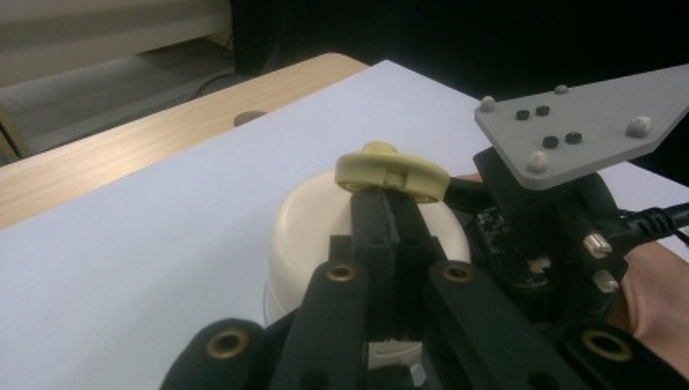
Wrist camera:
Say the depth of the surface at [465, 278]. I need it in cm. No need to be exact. Roughly 7 cm.
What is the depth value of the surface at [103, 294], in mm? About 221 mm from the camera.
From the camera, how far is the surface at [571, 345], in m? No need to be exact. Depth: 0.06 m.
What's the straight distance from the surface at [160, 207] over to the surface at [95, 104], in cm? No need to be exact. Around 141 cm, point to point.
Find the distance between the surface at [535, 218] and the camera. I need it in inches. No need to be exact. Estimated at 5 in.
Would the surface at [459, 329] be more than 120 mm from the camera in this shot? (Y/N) N
